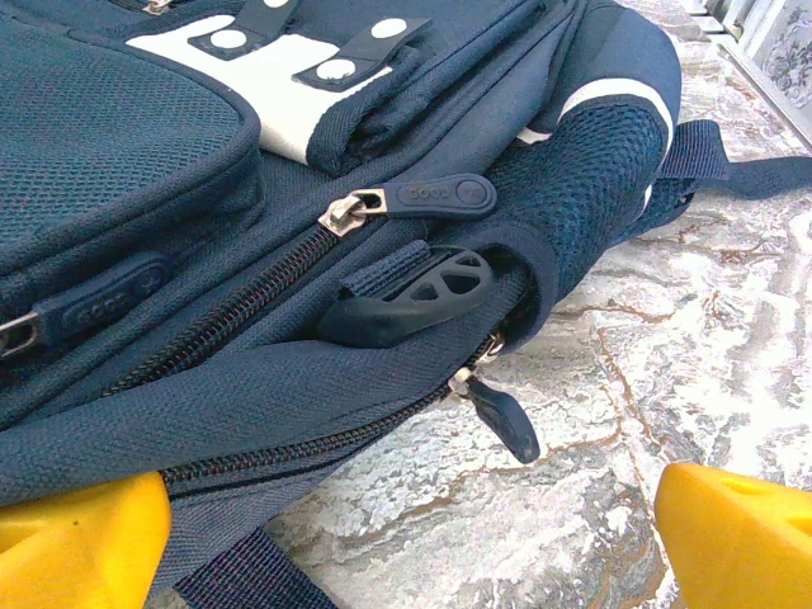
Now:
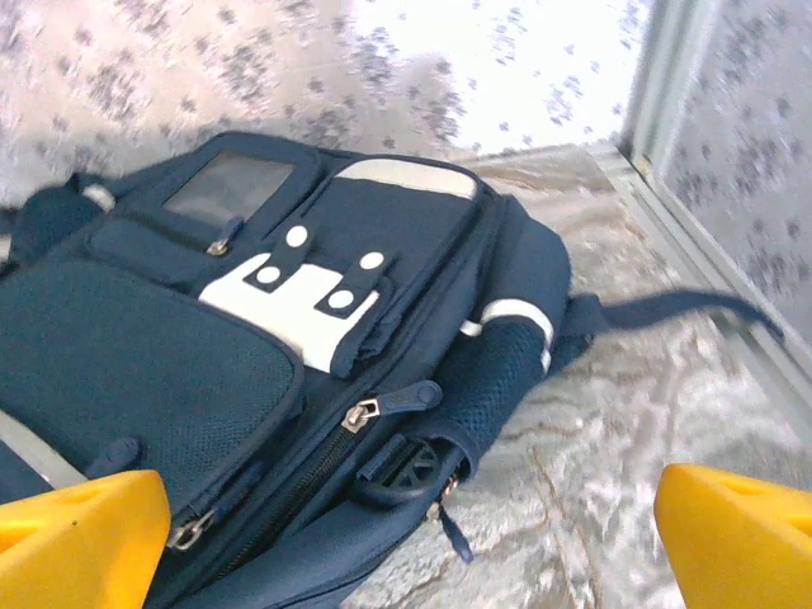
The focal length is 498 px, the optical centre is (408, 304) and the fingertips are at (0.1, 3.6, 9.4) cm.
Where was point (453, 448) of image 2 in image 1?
[516, 268]
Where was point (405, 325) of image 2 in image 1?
[434, 114]
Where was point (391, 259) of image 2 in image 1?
[419, 27]
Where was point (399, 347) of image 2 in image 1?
[422, 140]
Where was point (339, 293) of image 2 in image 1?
[334, 63]
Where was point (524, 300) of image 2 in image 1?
[636, 79]
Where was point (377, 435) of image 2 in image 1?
[378, 248]
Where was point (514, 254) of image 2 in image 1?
[610, 40]
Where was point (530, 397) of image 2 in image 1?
[597, 267]
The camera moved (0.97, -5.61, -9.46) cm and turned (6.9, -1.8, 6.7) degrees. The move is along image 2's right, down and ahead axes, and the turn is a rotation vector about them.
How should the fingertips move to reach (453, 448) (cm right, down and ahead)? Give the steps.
In image 1: (516, 268)
Lens distortion: small
Without the rotation = (516, 268) rotated by (-6.9, 1.8, -6.7) degrees = (531, 315)
Parallax in y = 315 − 448 = -133 px
Pixels from centre = 315 − 304 = 11 px
Depth = (focal length × move down − pixels from centre × move ahead) / parallax = (498 × (-5.61) − 11 × (-9.46)) / (-133) = (-2793.78 − (-104.06)) / (-133) = -2689.72 / (-133) = 20.2 cm
Right of the camera = (x − centre x) × depth / focal length = (453 − 408) × 20.2 / 498 = 1.8 cm
Down from the camera = (y − centre y) × depth / focal length = (448 − 304) × 20.2 / 498 = 5.8 cm
Offset = (right, down, depth) − fingertips = (1.8, 5.8, 20.2) − (0.1, 3.6, 9.4) = (1.7, 2.2, 10.8) cm
Would closing now pinch that exact spot? no
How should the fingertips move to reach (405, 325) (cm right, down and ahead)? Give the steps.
In image 1: (434, 114)
Lens distortion: small
Without the rotation = (434, 114) rotated by (-6.9, 1.8, -6.7) degrees = (430, 177)
Parallax in y = 177 − 325 = -148 px
Pixels from centre = 177 − 304 = -127 px
Depth = (focal length × move down − pixels from centre × move ahead) / parallax = (498 × (-5.61) − (-127) × (-9.46)) / (-148) = (-2793.78 − 1201.42) / (-148) = -3995.2 / (-148) = 27.0 cm
Right of the camera = (x − centre x) × depth / focal length = (405 − 408) × 27.0 / 498 = -0.2 cm
Down from the camera = (y − centre y) × depth / focal length = (325 − 304) × 27.0 / 498 = 1.1 cm
Offset = (right, down, depth) − fingertips = (-0.2, 1.1, 27.0) − (0.1, 3.6, 9.4) = (-0.3, -2.5, 17.6) cm
Would closing now pinch that exact spot? no
